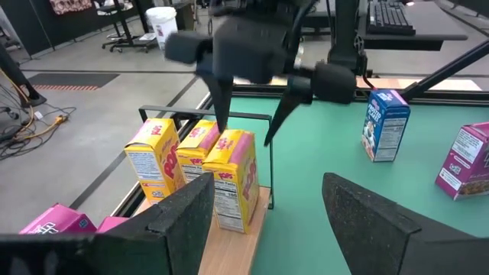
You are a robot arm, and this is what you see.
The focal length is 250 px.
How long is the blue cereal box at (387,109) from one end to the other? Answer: 13.5 cm.
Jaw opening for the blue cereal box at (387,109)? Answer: 7.2 cm.
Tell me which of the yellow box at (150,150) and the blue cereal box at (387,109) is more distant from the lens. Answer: The blue cereal box.
